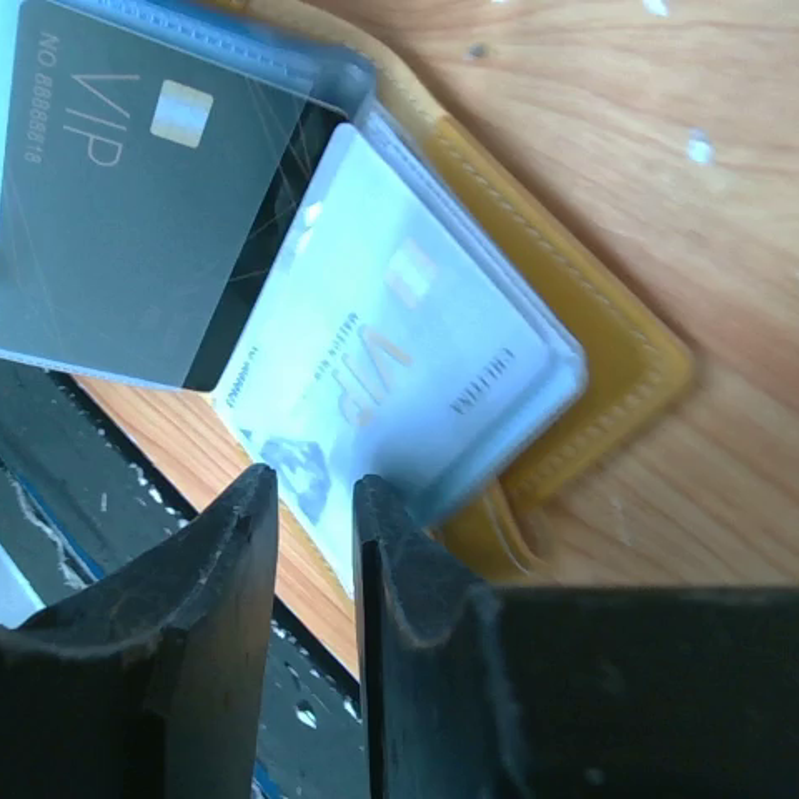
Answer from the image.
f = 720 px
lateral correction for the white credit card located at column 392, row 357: right
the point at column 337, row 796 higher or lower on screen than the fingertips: lower
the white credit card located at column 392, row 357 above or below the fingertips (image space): above
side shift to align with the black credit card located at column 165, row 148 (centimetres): left: 2.6
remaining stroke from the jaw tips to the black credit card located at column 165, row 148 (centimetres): 3.5
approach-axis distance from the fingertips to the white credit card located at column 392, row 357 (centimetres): 0.7
